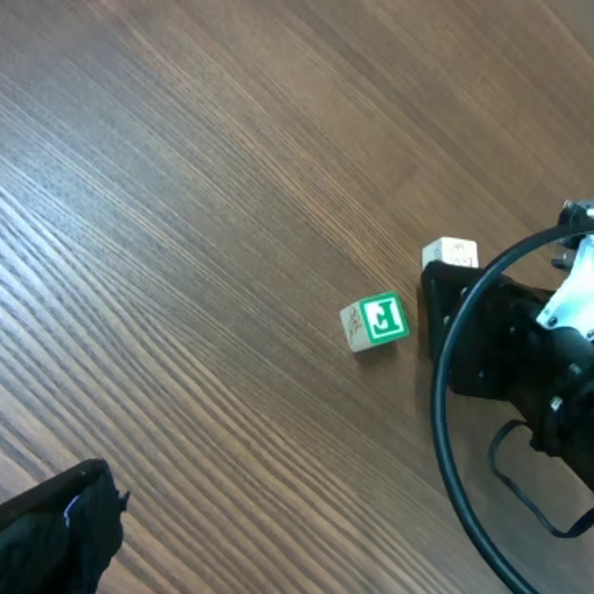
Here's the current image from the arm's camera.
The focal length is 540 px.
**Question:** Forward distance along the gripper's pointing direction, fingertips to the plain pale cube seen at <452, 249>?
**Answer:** I'd say 28.1 cm.

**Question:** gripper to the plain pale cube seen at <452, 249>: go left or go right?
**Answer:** Right!

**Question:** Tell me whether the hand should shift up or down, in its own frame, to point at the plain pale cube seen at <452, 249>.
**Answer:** The gripper should go down.

